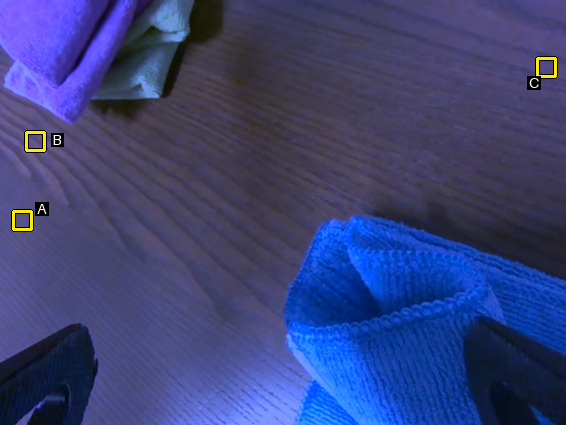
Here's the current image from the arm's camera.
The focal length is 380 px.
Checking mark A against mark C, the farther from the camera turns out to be mark A.
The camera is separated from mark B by 33.3 centimeters.
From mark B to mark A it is 7.4 centimeters.
